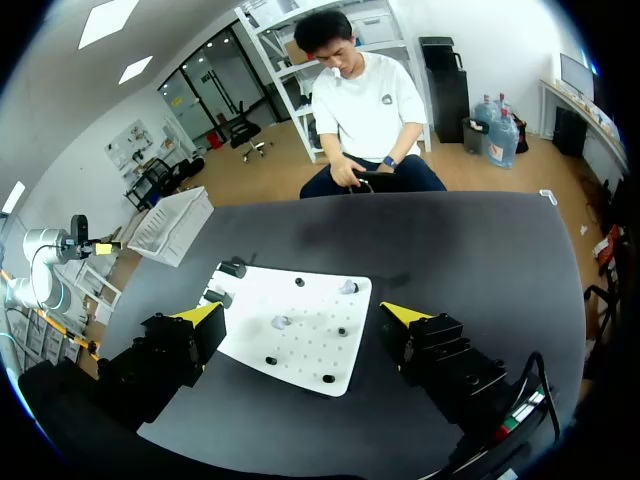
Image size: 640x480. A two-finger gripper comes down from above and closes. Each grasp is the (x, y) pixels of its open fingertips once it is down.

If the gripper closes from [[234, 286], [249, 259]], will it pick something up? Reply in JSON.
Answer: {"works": true}

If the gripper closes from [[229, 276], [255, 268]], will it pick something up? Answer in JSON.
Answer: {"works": false, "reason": "finger_hits_object"}

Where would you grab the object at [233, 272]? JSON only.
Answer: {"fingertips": [[228, 281], [238, 261]]}

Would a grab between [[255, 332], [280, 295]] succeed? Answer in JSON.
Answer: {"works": false, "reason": "misses"}

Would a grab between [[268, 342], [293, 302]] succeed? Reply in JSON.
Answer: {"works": true}

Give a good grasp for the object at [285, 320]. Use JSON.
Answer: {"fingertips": [[266, 335], [297, 309]]}

